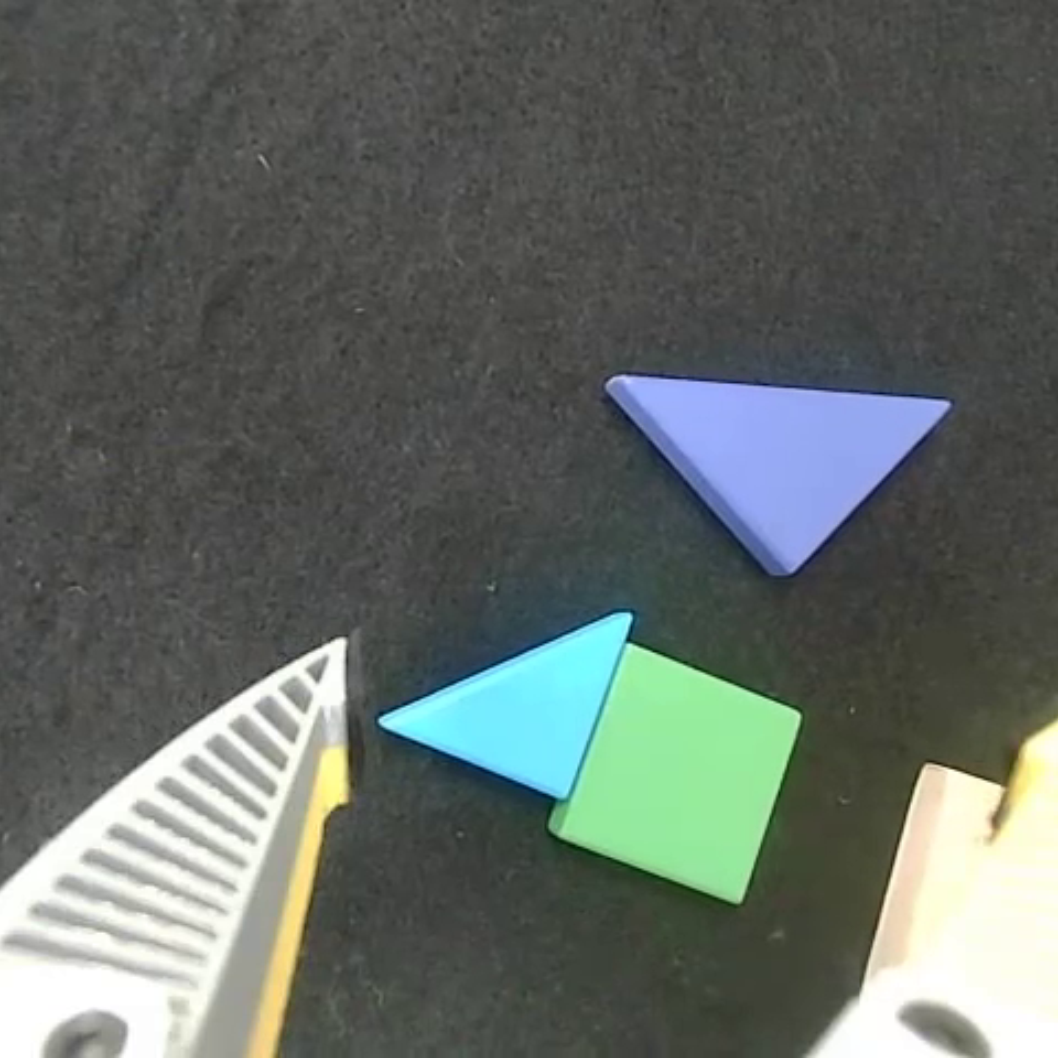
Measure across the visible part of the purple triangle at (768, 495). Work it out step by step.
True size ≈ 3.2 cm
Edge pixels: (763, 566), (777, 386)
Size in pixels = √((777 − 763)² + (566 − 386)²) = 181 px
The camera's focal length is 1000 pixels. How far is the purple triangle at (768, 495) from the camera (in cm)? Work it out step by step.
Distance = focal length × true size ÷ size in pixels = 1000 × 3.2 ÷ 181 = 17.7 cm
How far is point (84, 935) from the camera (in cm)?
8.7
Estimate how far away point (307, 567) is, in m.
0.171
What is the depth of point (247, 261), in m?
0.173
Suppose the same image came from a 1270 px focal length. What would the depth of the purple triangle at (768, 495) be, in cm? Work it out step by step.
Distance = focal length × true size ÷ size in pixels = 1270 × 3.2 ÷ 181 = 22.5 cm
